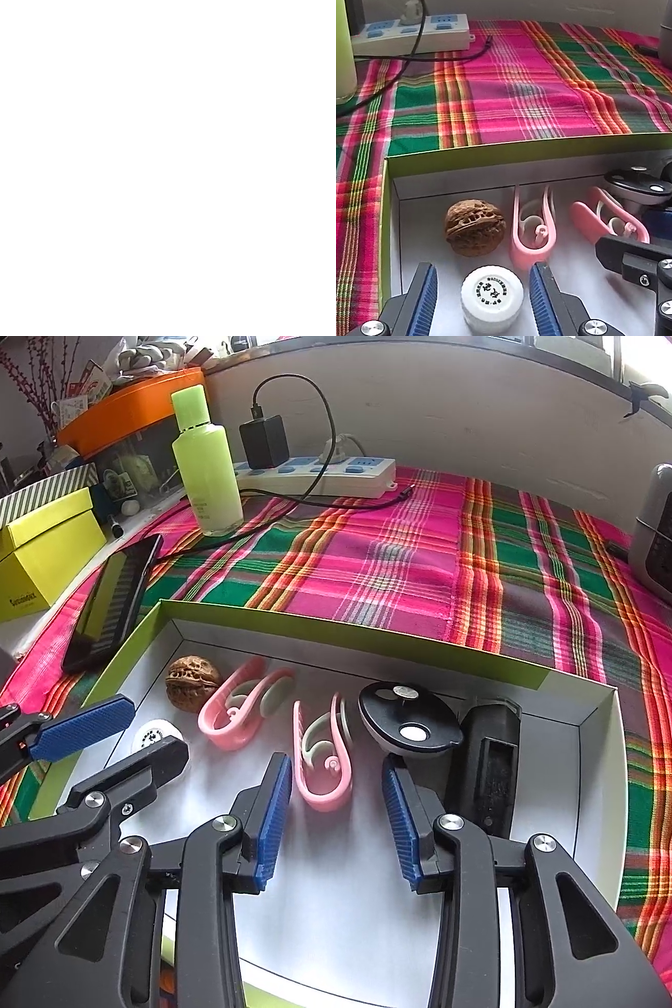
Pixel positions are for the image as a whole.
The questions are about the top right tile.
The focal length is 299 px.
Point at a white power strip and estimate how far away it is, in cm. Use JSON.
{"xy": [410, 33], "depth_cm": 30.0}
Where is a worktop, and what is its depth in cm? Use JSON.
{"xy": [531, 88], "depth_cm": 25.9}
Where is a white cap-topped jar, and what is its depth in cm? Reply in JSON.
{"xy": [492, 302], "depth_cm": 11.9}
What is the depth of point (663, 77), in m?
0.31
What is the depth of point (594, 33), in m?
0.40
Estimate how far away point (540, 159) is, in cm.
16.9
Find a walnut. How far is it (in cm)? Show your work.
Position in the image: (475, 227)
Opposite edges: (444, 228), (506, 228)
Span in the image = 506 − 444 = 62 px
Physical span ≈ 3.0 cm
Distance from the camera = focal length × physical span ÷ span in the image = 299 × 3.0 ÷ 62 = 14.5 cm
